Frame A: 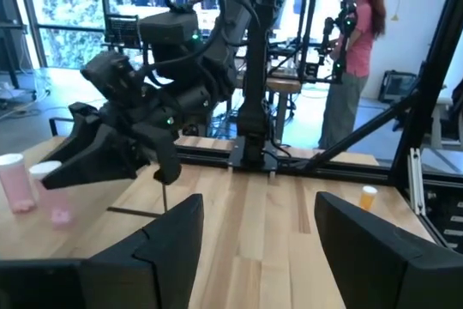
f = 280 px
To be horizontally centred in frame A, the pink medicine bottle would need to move right.
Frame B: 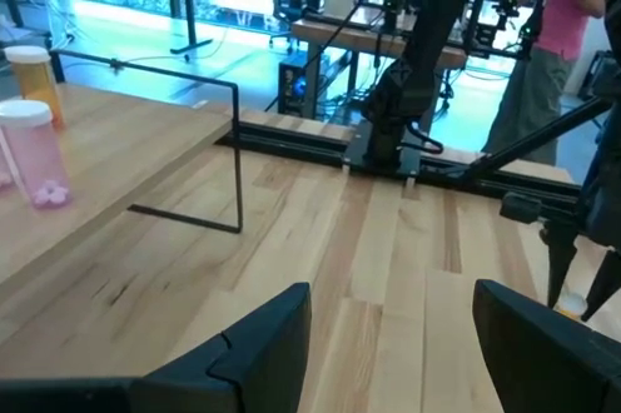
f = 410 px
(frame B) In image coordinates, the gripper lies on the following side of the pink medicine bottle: right.
